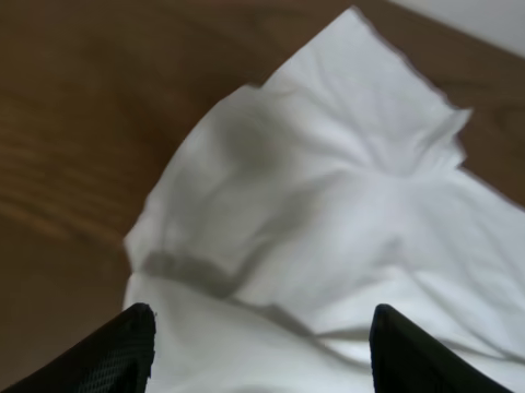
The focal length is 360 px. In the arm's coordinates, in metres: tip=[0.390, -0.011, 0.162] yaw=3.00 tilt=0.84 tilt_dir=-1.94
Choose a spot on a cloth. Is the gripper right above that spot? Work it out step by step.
Cloth: pixel (318, 217)
Spot straight below the gripper: (195, 325)
Error right in the picture ≈ 0.097 m
Error up in the picture ≈ 0.087 m
Picture right, in the arm's axes = (cos(yaw), sin(yaw)) = (cos(3.00), sin(3.00)) = (-0.990, 0.141)
Picture up, in the arm's axes = (-sin(yaw), cos(yaw)) = (-0.141, -0.990)
Move = error right × picture right + error up × picture up = 0.097 × (-0.990, 0.141) + 0.087 × (-0.141, -0.990) = (-0.108, -0.072) m
Goal = tip + move = (0.390, -0.011) + (-0.108, -0.072) = (0.282, -0.083) m
Distance to move = √((-0.108)² + (-0.072)²) = 0.130 m
Lined up (within 0.02 m)? 0.130 ≥ 0.02, so no
